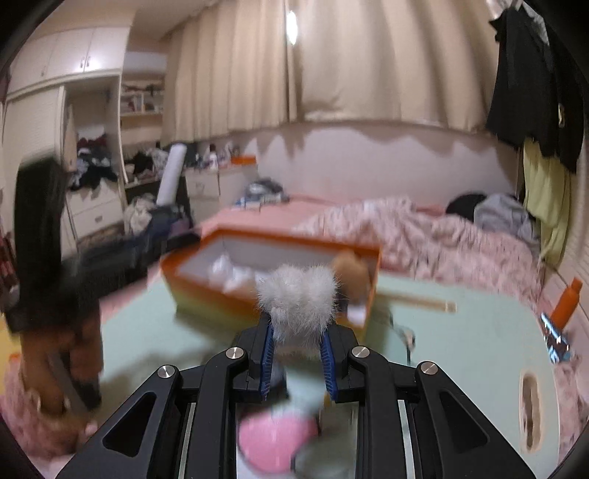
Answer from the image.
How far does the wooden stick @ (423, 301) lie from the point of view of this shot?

252mm.

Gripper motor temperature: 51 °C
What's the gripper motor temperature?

51 °C.

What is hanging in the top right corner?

Dark clothes.

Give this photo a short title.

Gripper at Work in a Bedroom

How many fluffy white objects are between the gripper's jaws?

There is one fluffy white object between the jaws.

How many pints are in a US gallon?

There are 8 pints in a US gallon.

